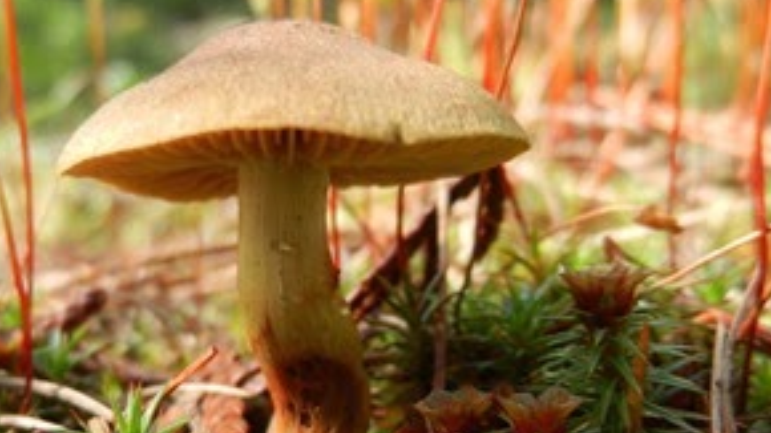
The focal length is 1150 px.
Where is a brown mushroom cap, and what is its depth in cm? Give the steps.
Position in the image: (293, 118)
Endpoints: (70, 139), (501, 107)
Size in pixels = sqrt((501 - 70)**2 + (139 - 107)**2) = 432 px
True size ~ 3.3 cm
Depth = focal length * true size / size in pixels = 1150 * 3.3 / 432 = 8.8 cm
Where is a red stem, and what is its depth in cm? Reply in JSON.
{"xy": [17, 110], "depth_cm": 10.8}
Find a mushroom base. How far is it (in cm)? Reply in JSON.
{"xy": [301, 346], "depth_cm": 10.3}
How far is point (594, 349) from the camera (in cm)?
10.4
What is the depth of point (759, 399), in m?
0.111
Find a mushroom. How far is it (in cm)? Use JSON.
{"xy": [283, 181], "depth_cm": 10.3}
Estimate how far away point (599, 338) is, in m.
0.104
